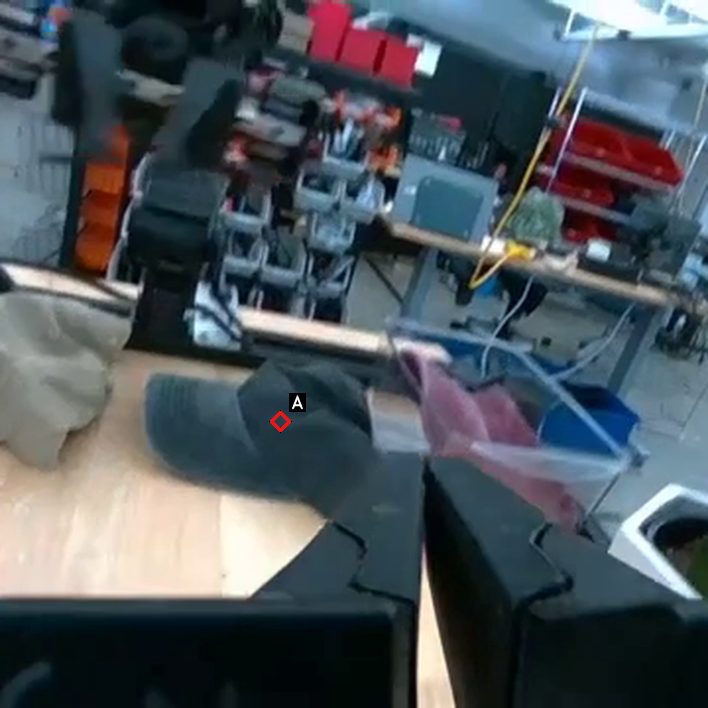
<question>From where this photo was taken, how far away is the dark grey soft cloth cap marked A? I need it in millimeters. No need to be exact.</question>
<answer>482</answer>
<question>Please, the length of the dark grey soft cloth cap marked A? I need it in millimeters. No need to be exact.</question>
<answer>181</answer>
